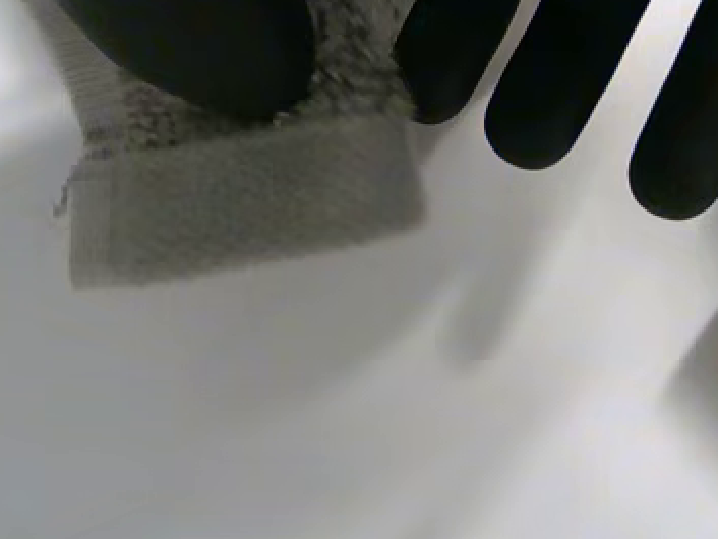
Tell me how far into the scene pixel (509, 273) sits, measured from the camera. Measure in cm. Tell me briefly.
Approximately 20 cm.
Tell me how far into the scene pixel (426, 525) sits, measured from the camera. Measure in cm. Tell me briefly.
Approximately 18 cm.
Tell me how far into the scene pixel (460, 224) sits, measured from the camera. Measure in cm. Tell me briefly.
Approximately 19 cm.
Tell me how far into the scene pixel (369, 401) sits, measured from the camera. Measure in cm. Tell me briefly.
Approximately 18 cm.
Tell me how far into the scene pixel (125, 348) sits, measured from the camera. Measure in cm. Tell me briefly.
Approximately 16 cm.
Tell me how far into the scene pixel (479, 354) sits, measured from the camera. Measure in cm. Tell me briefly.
Approximately 19 cm.
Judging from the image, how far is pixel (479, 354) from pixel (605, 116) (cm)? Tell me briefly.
9 cm or so.
